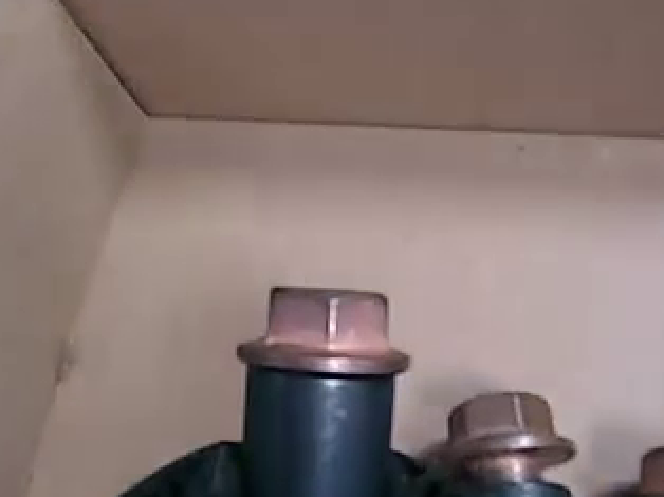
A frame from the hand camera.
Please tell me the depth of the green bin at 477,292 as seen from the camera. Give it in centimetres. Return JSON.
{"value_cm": null}

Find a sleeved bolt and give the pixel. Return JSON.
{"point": [316, 466]}

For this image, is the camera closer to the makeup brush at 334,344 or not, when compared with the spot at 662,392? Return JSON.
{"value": null}

